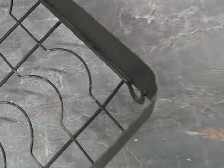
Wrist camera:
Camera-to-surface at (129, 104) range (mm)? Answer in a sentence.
In camera coordinates, the surface at (129, 104) has a depth of 209 mm.

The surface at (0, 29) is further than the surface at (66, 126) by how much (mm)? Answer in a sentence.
How much farther the surface at (0, 29) is than the surface at (66, 126) from the camera: 50 mm.

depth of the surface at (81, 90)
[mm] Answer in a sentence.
The distance between the lens and the surface at (81, 90) is 219 mm.

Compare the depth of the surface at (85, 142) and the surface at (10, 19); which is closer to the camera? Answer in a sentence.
Looking at the surface at (85, 142) and the surface at (10, 19), the camera sits closer to the surface at (85, 142).

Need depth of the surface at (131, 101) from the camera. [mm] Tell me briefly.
The depth of the surface at (131, 101) is 210 mm.

